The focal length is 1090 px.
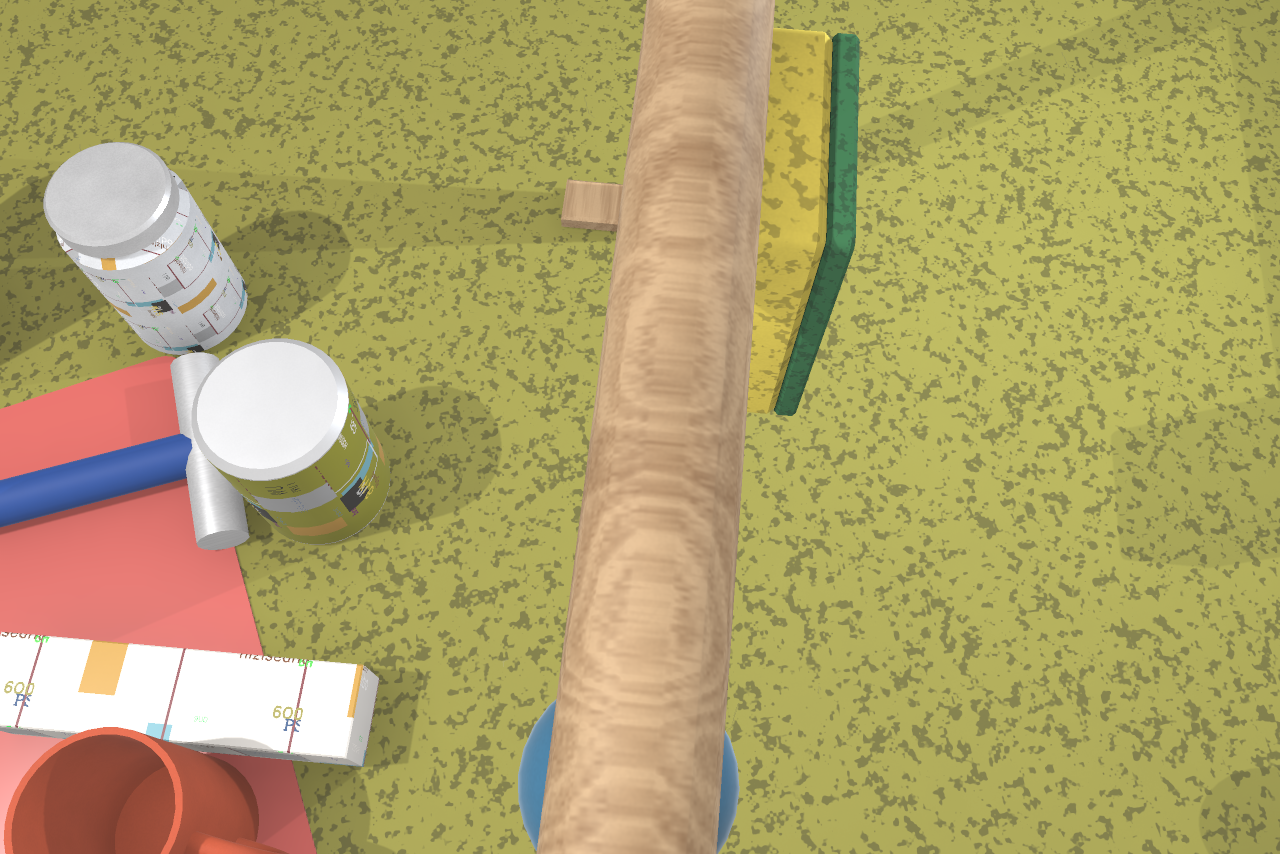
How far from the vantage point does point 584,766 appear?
0.533 feet

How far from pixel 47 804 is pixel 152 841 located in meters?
0.077

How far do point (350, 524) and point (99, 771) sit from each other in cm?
16.5

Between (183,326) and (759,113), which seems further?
(183,326)

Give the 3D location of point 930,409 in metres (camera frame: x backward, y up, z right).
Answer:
(-0.640, 0.010, 0.170)

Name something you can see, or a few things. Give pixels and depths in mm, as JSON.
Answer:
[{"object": "box", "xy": [188, 697], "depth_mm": 530}, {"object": "can", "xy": [292, 440], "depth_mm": 509}]

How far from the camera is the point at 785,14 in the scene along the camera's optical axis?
0.757 metres

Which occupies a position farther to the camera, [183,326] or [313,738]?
[183,326]

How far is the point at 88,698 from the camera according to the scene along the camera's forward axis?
529 millimetres

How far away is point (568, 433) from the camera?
0.631 m

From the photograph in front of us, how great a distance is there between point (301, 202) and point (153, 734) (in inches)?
13.21

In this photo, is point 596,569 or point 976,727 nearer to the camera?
point 596,569

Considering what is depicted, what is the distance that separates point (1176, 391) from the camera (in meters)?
0.647

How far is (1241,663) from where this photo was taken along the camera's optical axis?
1.915 feet

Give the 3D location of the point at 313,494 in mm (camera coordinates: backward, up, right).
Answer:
(-535, -33, -160)

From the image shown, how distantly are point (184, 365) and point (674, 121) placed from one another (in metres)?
0.485

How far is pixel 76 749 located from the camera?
1.539ft

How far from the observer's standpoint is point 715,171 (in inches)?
7.99
